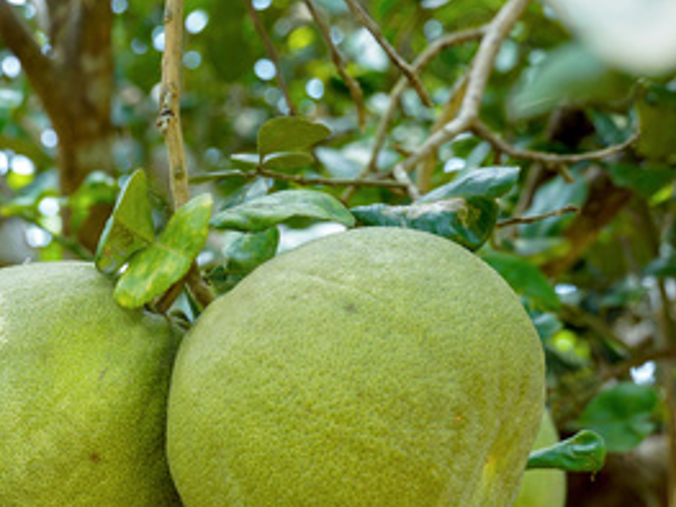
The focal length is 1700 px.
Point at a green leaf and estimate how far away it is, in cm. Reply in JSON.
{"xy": [281, 212], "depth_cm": 75.0}
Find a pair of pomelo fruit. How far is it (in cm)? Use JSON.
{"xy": [209, 431], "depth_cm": 69.5}
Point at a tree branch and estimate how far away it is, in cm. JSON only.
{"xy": [479, 73], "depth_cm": 91.3}
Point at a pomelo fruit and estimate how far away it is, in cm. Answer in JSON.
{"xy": [358, 420], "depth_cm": 66.9}
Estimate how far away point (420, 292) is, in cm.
68.7
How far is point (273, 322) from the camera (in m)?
0.695
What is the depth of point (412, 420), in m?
0.671
